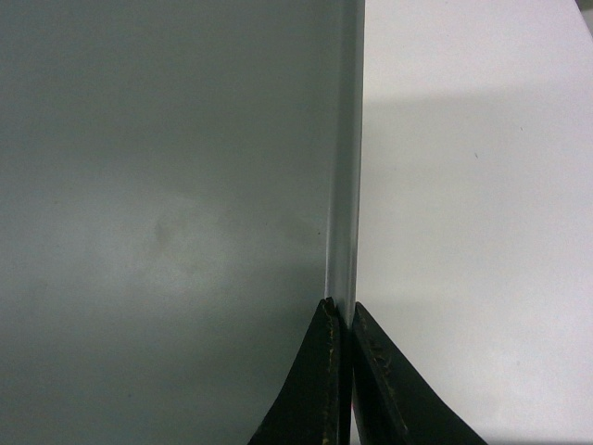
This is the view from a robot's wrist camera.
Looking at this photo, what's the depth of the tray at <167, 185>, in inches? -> 4.8 in
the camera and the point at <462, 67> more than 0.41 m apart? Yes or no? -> No
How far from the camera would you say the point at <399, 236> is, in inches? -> 10.0 in
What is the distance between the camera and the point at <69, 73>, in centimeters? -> 13.8 cm
